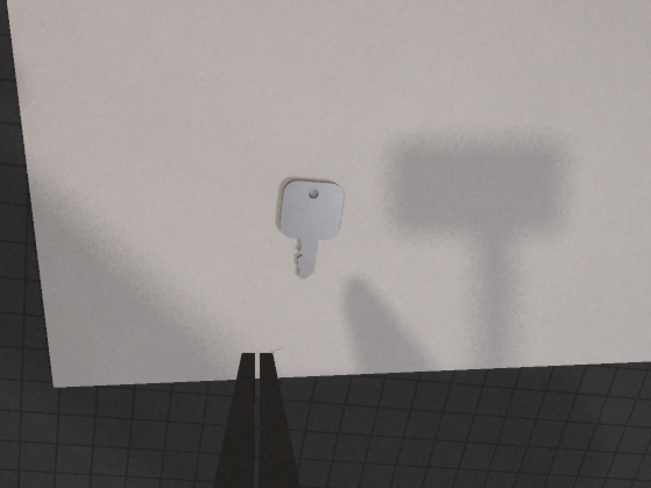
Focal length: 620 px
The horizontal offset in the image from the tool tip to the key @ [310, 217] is 0.020 metres right.
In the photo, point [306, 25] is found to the right of the gripper.
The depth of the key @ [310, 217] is 0.250 metres.
